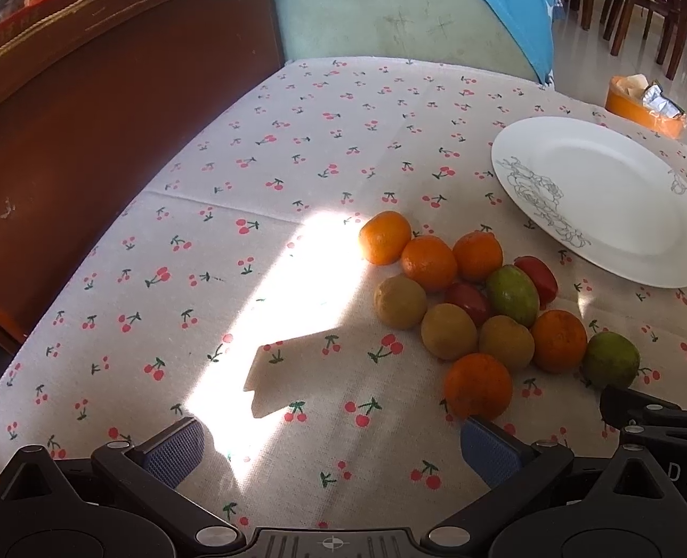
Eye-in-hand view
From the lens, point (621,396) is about 5.4 in away.
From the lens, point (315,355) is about 8.0 in away.
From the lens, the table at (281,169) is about 11.8 in away.
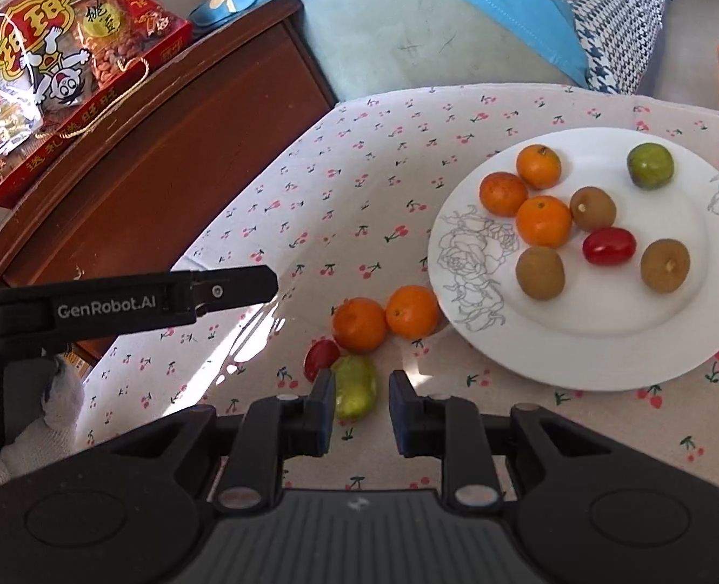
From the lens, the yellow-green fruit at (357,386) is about 7.7 in away.
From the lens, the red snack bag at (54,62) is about 14.4 in away.
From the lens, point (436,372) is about 8.0 in away.
